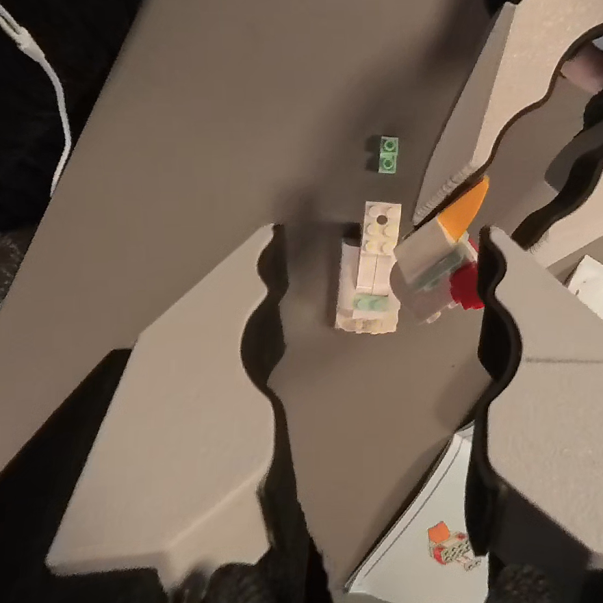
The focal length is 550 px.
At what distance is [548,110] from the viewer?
0.245 m

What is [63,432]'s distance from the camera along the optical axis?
8.5 cm

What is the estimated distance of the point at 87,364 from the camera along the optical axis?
307 millimetres

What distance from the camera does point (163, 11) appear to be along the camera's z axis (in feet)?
0.801

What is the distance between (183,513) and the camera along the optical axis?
2.81 inches

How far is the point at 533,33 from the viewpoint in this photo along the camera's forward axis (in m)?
0.135

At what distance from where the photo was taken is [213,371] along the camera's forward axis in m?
0.092
